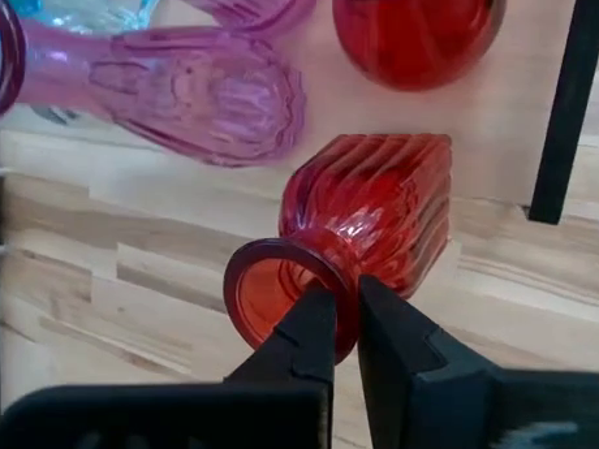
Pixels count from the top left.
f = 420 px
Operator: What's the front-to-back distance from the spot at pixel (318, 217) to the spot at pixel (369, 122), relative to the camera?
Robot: about 91 mm
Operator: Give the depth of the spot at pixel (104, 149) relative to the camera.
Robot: about 478 mm
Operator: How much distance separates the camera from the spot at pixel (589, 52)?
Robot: about 154 mm
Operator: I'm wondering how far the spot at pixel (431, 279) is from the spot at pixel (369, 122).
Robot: about 191 mm
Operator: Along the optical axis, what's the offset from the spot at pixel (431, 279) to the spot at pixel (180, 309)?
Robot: about 113 mm
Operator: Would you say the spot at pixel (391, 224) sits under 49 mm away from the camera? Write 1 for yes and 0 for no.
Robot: 0
